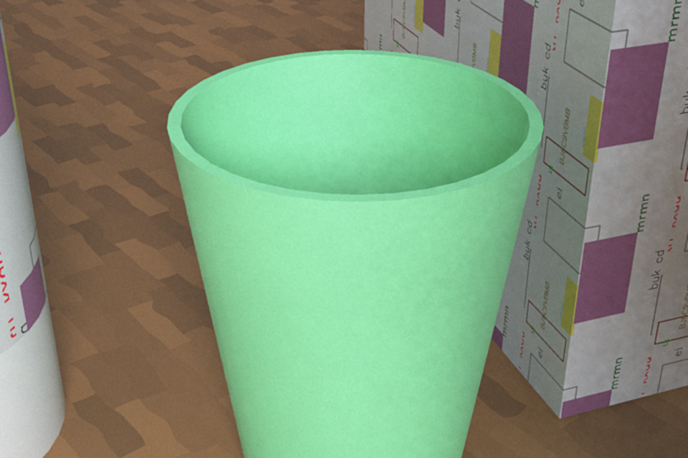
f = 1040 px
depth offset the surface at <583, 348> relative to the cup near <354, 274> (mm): 75
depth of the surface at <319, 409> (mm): 238
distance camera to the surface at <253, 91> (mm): 267
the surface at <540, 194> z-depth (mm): 286
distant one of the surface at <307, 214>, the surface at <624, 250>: surface at <624, 250>
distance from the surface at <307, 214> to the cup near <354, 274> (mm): 17
